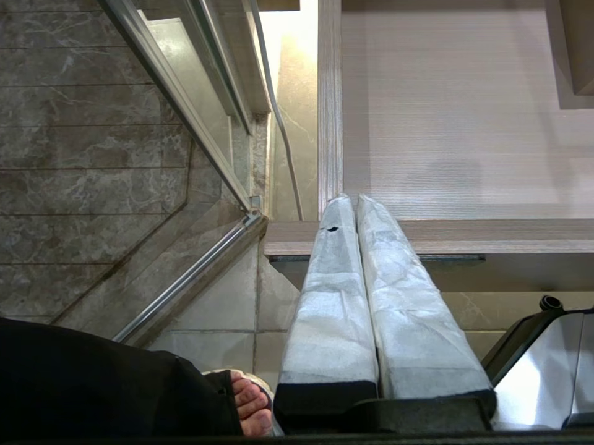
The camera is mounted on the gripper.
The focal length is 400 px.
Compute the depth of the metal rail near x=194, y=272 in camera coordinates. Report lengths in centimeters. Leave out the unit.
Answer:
53.8
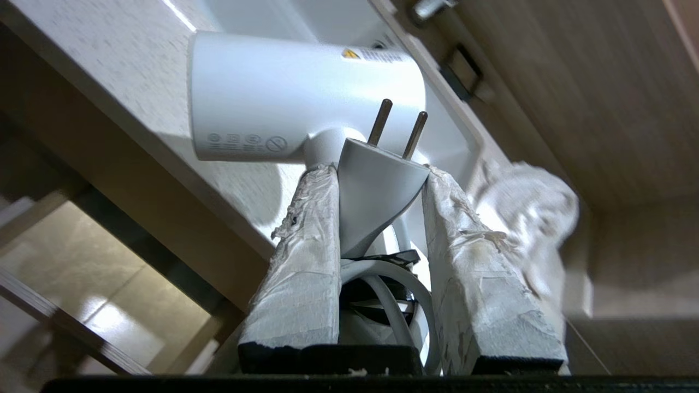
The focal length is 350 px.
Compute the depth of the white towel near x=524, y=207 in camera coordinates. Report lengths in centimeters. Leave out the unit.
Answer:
43.3
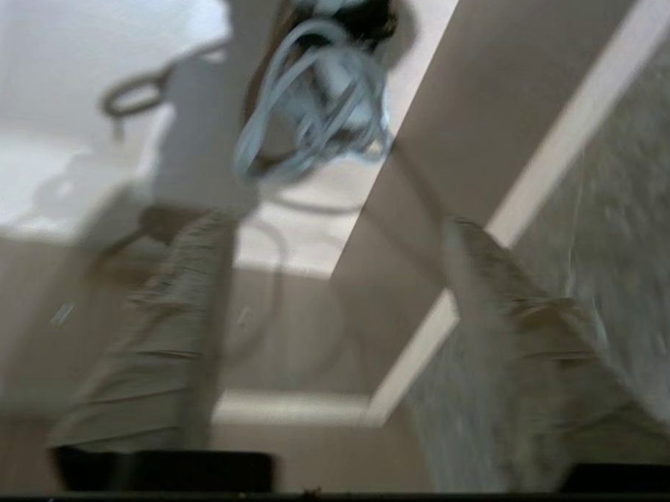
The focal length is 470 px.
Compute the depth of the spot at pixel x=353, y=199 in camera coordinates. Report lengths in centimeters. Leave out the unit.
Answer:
32.9
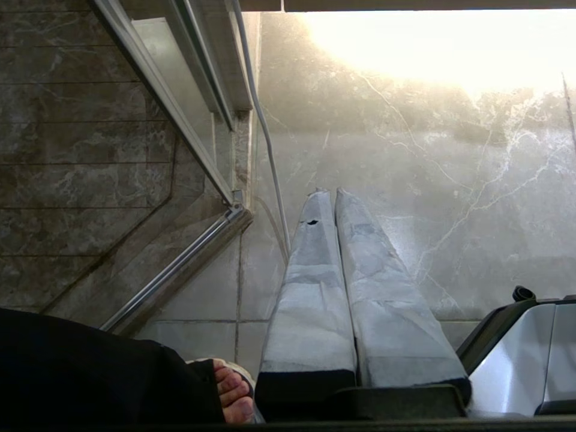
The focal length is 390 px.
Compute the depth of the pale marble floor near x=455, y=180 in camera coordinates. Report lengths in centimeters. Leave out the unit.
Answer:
60.0
